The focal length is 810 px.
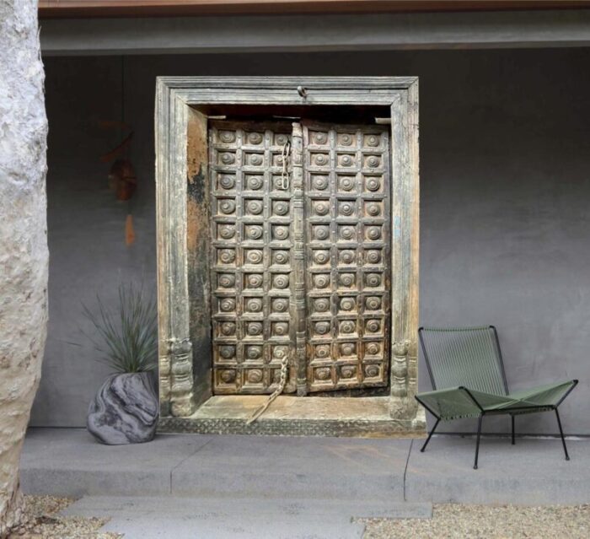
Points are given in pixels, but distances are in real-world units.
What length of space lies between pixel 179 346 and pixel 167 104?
160 centimetres

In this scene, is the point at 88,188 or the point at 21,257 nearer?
the point at 21,257

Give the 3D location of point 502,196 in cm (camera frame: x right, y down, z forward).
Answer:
(142, -50, 551)

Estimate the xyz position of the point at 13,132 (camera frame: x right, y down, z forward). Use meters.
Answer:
(-1.21, -0.59, 3.47)

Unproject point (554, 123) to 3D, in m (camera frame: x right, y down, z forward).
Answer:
(1.76, -0.99, 5.49)

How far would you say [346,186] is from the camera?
18.7 feet

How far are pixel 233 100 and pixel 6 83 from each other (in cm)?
204

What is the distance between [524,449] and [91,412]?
280 cm

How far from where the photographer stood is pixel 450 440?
5379 millimetres

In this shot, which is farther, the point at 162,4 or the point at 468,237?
the point at 468,237

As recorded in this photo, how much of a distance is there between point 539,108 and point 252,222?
2.13m

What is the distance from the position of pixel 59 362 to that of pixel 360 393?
221cm

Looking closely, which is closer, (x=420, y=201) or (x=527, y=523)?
(x=527, y=523)

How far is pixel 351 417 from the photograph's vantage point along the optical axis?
210 inches

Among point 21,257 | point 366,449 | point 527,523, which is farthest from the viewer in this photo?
point 366,449

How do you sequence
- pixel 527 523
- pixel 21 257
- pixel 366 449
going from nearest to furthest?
pixel 21 257, pixel 527 523, pixel 366 449

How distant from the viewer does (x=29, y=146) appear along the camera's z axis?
3.53 m

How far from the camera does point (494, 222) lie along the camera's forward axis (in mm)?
5516

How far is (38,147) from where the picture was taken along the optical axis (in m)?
3.60

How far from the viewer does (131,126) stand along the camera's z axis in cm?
577

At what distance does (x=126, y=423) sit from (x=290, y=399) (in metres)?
1.17

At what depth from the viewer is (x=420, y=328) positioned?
17.9ft

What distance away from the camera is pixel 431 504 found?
14.4ft
